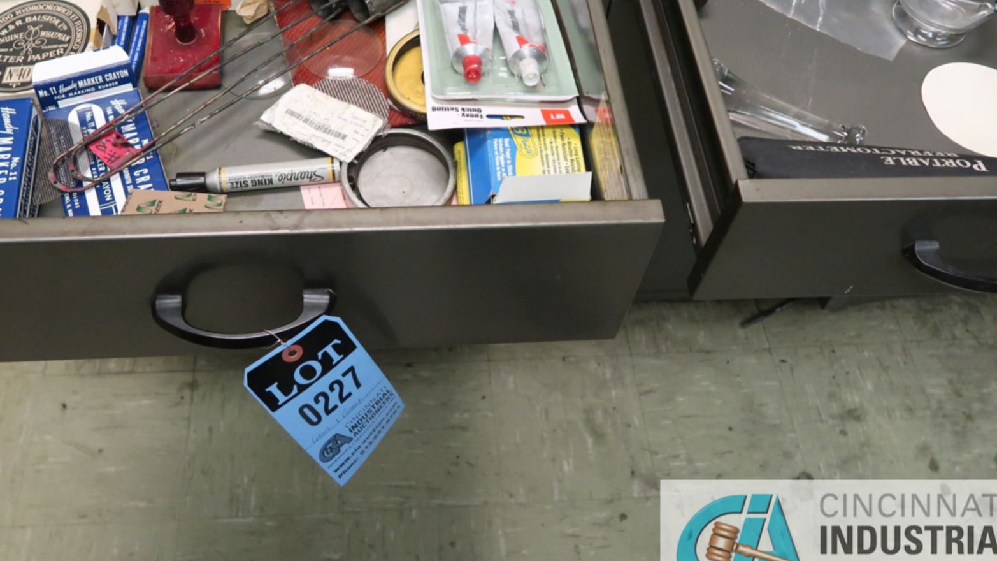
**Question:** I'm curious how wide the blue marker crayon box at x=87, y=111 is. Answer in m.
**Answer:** It's about 0.077 m across.

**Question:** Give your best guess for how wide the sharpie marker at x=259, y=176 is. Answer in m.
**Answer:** I'd say 0.019 m.

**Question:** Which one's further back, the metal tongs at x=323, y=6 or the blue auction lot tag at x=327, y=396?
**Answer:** The metal tongs is more distant.

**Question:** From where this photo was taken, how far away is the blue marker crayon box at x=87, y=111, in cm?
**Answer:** 87.4 cm, roughly.

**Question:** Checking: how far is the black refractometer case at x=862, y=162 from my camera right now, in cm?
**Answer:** About 80.1 cm from the camera.

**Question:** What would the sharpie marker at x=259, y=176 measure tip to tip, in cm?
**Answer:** 13.4 cm.

